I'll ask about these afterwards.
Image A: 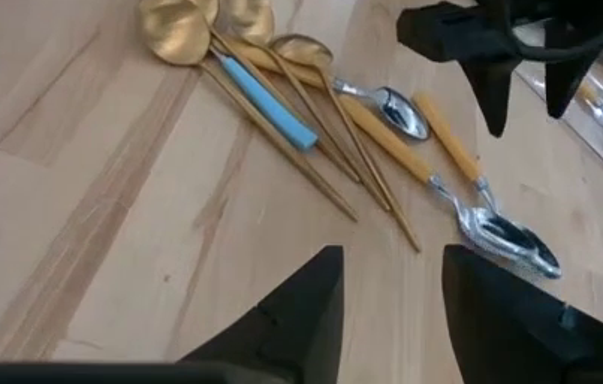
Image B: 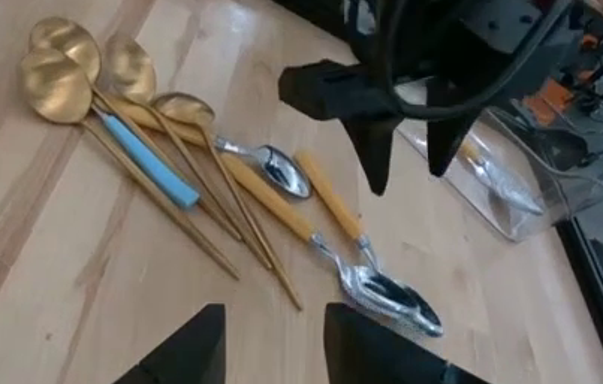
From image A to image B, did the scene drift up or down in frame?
Down
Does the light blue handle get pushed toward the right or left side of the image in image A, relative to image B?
Right
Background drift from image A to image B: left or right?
Left
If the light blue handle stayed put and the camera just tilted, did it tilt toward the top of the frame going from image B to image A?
No
